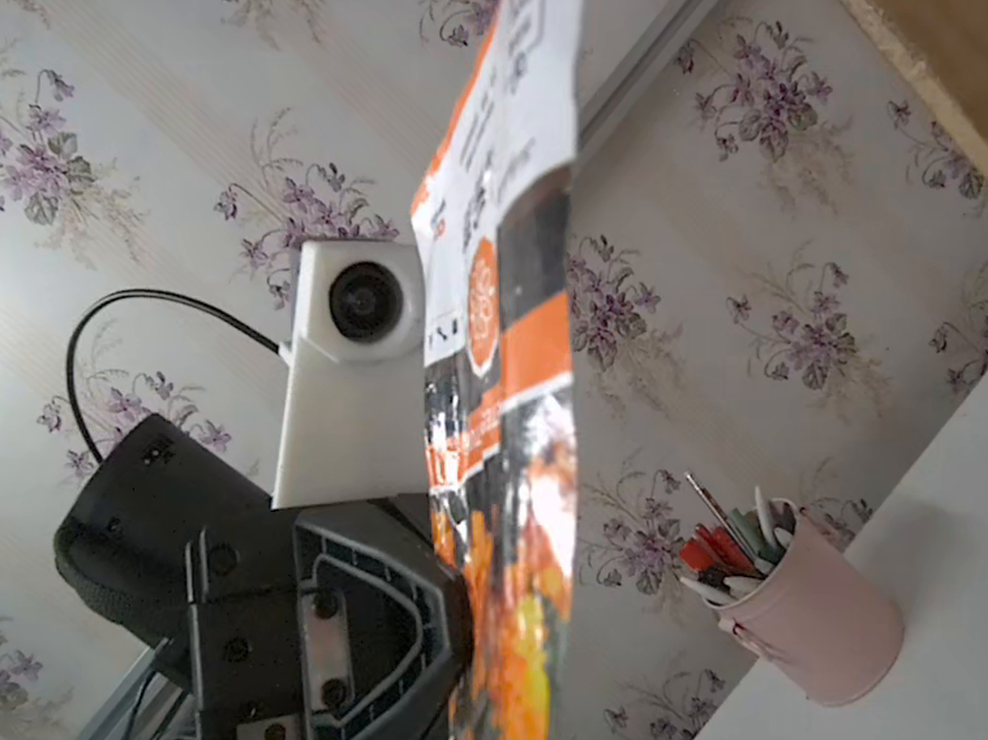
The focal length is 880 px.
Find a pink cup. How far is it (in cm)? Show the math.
Location: (820, 623)
Opposite edges: (779, 666), (861, 573)
Span in pixels = sqrt((861 - 779)^2 + (666 - 573)^2) = 124 px
True span ≈ 8.4 cm
Distance from the camera = focal length * true span / span in pixels = 880 * 8.4 / 124 = 59.6 cm
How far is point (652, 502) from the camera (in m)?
0.788
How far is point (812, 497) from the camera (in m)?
0.814
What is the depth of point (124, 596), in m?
0.338
